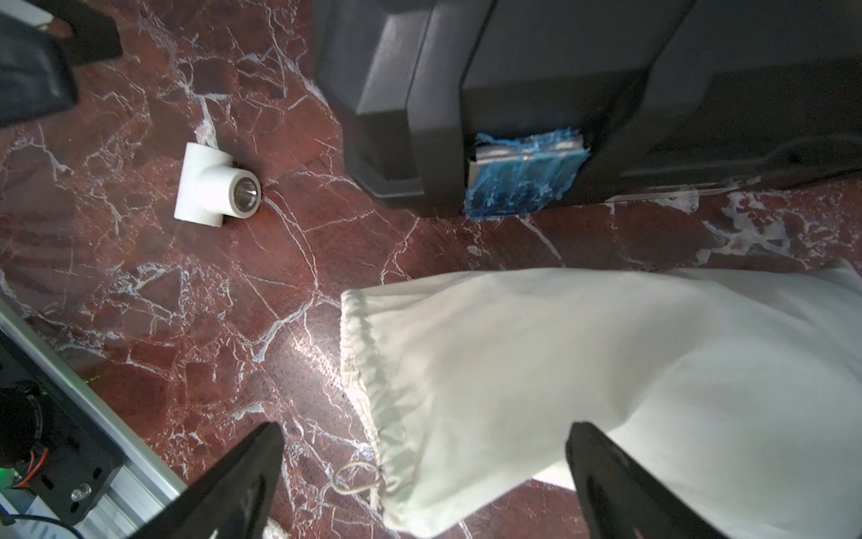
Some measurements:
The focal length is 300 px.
the cream cloth drawstring soil bag at column 435, row 337 forward separation from the jaw tips along the tool axis (millimetres)	45
gripper-frame in-plane end effector move to the cream cloth drawstring soil bag at column 435, row 337 (millimetres; count right and down as positive)	4, 0
